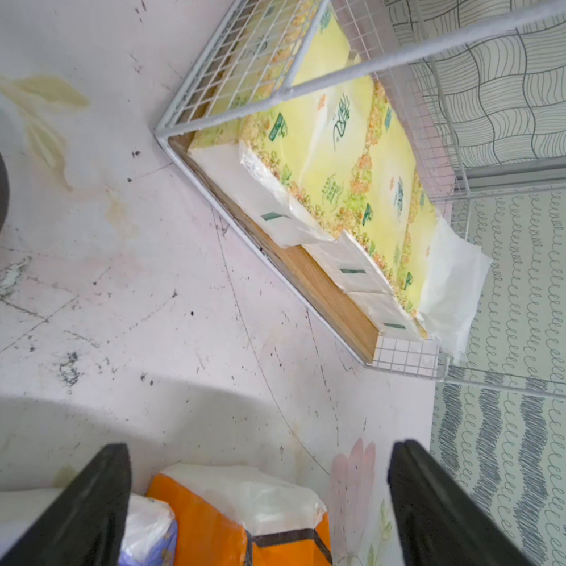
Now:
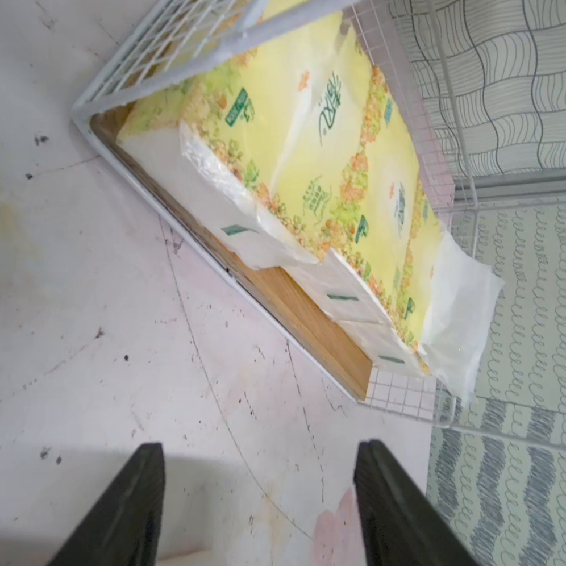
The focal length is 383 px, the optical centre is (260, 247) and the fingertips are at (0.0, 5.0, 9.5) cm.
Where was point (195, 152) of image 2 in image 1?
[248, 161]
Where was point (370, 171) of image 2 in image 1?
[374, 169]
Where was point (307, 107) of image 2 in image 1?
[324, 122]
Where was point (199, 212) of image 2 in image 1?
[244, 204]
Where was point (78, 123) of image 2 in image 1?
[160, 140]
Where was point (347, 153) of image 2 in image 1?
[355, 155]
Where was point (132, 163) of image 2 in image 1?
[196, 168]
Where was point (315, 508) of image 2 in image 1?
[331, 449]
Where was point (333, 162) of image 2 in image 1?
[344, 163]
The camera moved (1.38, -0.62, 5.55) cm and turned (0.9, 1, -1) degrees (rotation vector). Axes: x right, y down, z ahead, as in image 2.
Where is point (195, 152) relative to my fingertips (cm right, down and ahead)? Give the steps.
In image 1: (248, 161)
Lens distortion: small
Without the rotation = (248, 161) rotated by (-0.9, -1, 1) degrees = (243, 167)
Shift in x = 243 - 195 = 48 px
Pixels from centre = 243 - 260 = -17 px
Depth = (focal length * move right - pixels from centre * move ahead) / shift = (383 * 1.38 - (-17) * 5.55) / 48 = (528.54 - (-94.35)) / 48 = 622.89 / 48 = 13.0 cm
Right of the camera ≈ -2.2 cm
Down from the camera ≈ -3.0 cm
Offset = (right, down, depth) - fingertips = (-2.2, -3.0, 13.0) - (0.0, 5.0, 9.5) = (-2.2, -8.0, 3.5) cm
Is that point where the fingertips would close? no
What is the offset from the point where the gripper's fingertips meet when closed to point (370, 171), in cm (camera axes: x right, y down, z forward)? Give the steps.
In image 1: (374, 169)
Lens distortion: small
Without the rotation = (374, 169) rotated by (-0.9, -1, 1) degrees = (368, 178)
Shift in y = 178 - 171 = 7 px, too small to triangulate
Depth ≈ 21.2 cm
Right of the camera ≈ 6.1 cm
Down from the camera ≈ -3.9 cm
Offset = (right, down, depth) - fingertips = (6.1, -3.9, 21.2) - (0.0, 5.0, 9.5) = (6.1, -8.9, 11.7) cm
Is that point where the fingertips would close? no
